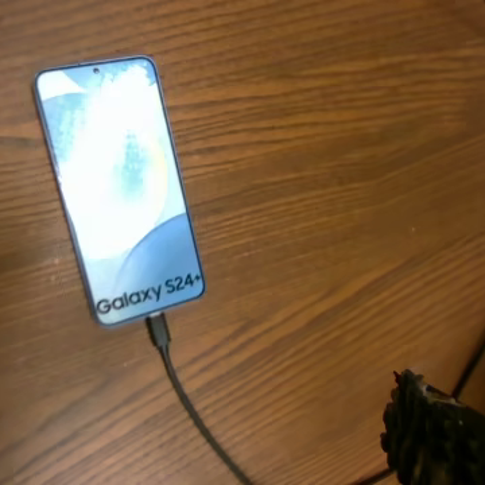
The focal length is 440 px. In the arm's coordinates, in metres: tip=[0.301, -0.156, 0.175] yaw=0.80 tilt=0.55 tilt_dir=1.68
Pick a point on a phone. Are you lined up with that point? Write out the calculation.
Phone: pixel (100, 103)
Where the gripper would land: (73, 285)
Error right in the picture ≈ 0.014 m
Error up in the picture ≈ 0.111 m
Picture right, in the arm's axes = (cos(yaw), sin(yaw)) = (cos(0.80), sin(0.80)) = (0.697, 0.717)
Picture up, in the arm's axes = (-sin(yaw), cos(yaw)) = (-0.717, 0.697)
Move = error right × picture right + error up × picture up = 0.014 × (0.697, 0.717) + 0.111 × (-0.717, 0.697) = (-0.070, 0.087) m
Target = tip + move = (0.301, -0.156) + (-0.070, 0.087) = (0.231, -0.069) m
Length of the move = √((-0.070)² + 0.087²) = 0.112 m
Lined up (within 0.02 m)? 0.112 ≥ 0.02, so no
